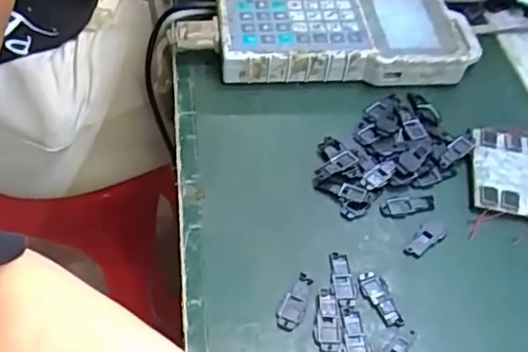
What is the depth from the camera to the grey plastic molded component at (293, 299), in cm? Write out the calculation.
Edge pixels: (310, 278), (281, 329)
True size across the view ≈ 3.6 cm
Size in pixels = sqrt((310 - 281)^2 + (329 - 278)^2) = 59 px
Focal length ≈ 590 px
Depth = focal length * true size / size in pixels = 590 * 3.6 / 59 = 36.0 cm
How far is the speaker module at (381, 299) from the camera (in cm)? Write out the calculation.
Edge pixels: (365, 271), (393, 326)
True size across the view ≈ 3.9 cm
Size in pixels = sqrt((393 - 365)^2 + (326 - 271)^2) = 62 px
Depth = focal length * true size / size in pixels = 590 * 3.9 / 62 = 37.1 cm
